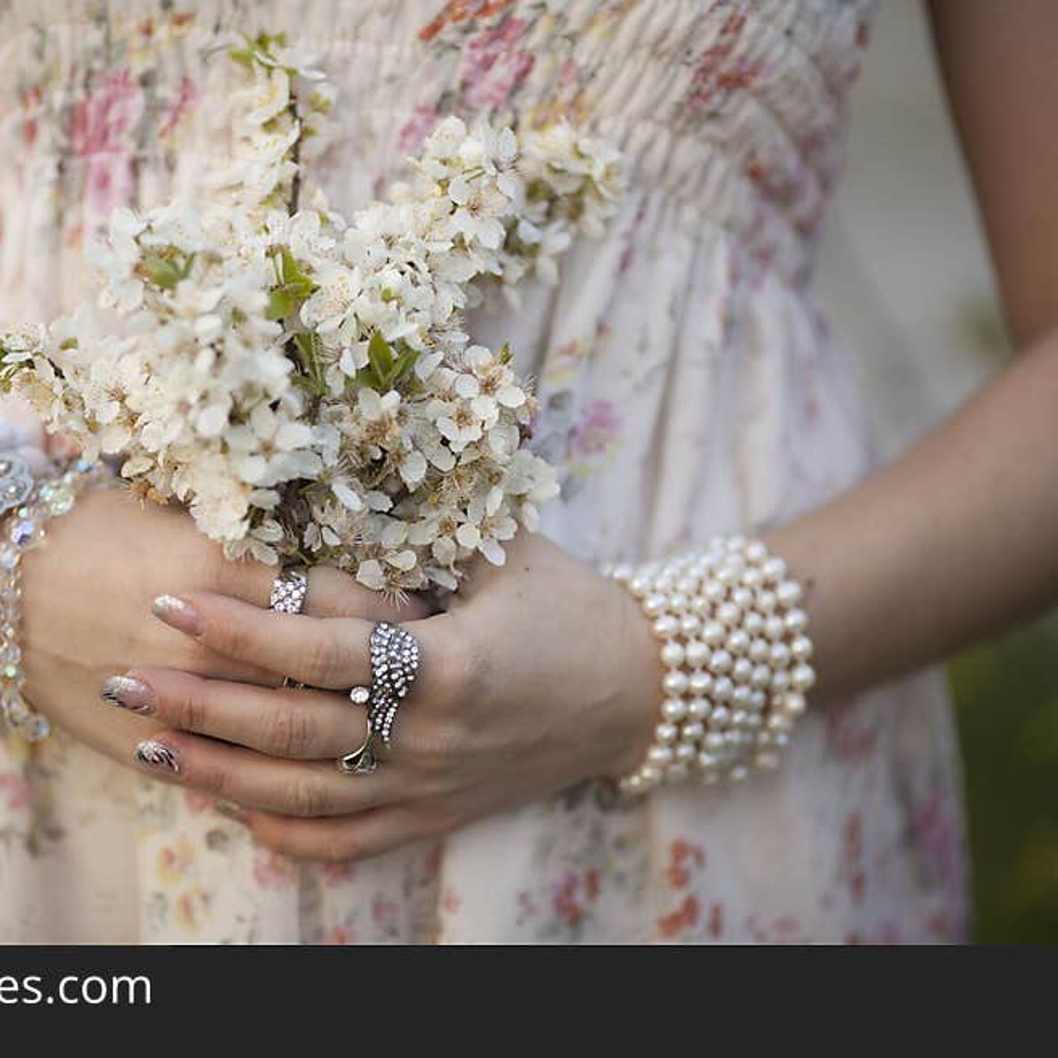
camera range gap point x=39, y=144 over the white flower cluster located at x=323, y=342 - 3.7 inches.
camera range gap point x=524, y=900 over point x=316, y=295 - 3.2 inches.
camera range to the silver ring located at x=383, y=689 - 18.1 inches.
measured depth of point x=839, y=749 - 22.0 inches.
